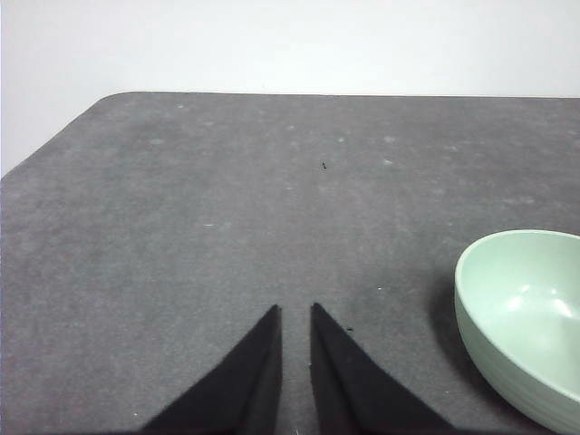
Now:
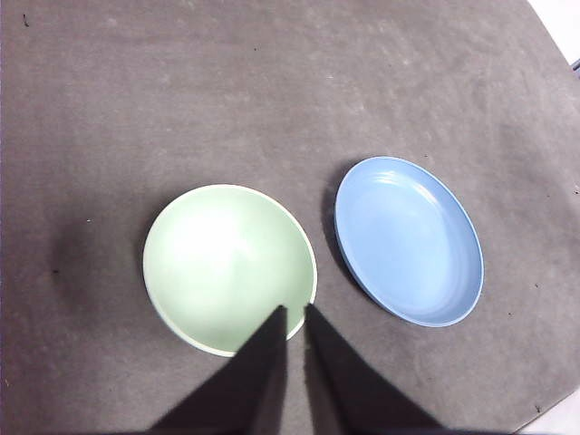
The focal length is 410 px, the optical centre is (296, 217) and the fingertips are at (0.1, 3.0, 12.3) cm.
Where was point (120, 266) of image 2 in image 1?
[418, 334]
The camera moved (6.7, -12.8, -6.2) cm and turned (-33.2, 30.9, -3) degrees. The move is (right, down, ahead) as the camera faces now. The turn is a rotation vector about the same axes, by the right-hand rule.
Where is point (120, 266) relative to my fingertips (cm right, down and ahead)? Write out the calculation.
Same point in image 1: (418, 334)
Lens distortion: small
Corrected for the turn = (418, 334) rotated by (33.2, -30.9, 3) degrees = (185, 83)
Disparity in y = 83 − 266 = -183 px
Pixels from centre = 83 − 217 = -134 px
Depth = (focal length × move down − pixels from centre × move ahead) / disparity = (410 × (-12.8) − (-134) × (-6.2)) / (-183) = (-5248 − 830.8) / (-183) = -6078.8 / (-183) = 33.2 cm
Right of the camera ≈ -14.1 cm
Down from the camera ≈ 3.9 cm
From the fingertips = (right, down, depth) − fingertips = (-14.1, 3.9, 33.2) − (0.1, 3.0, 12.3) = (-14.2, 0.9, 20.9) cm
If I closed now, would that point be between the fingertips? no
